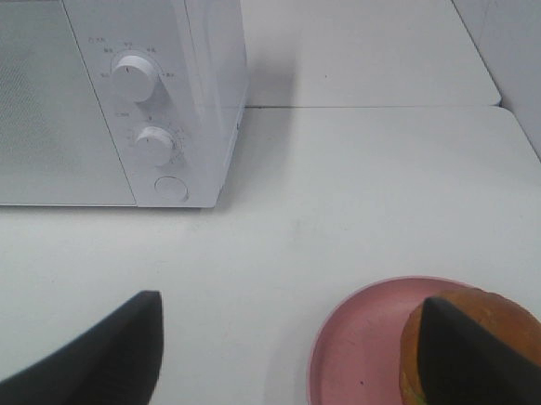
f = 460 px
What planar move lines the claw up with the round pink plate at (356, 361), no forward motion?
Right 0.057 m, then down 0.195 m
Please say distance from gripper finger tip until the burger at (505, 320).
0.235 m
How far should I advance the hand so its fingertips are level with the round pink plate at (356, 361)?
0.222 m
